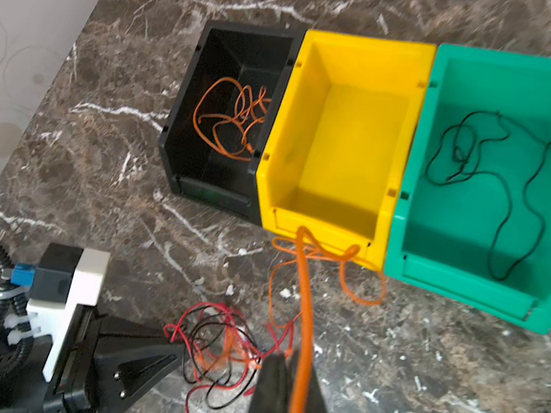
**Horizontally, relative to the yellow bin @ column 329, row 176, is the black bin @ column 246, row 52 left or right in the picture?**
left

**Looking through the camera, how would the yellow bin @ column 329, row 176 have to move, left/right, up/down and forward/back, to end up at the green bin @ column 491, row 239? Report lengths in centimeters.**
13.3 to the right / 4.9 down / 6.5 back

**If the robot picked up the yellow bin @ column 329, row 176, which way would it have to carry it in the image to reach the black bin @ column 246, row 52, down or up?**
up

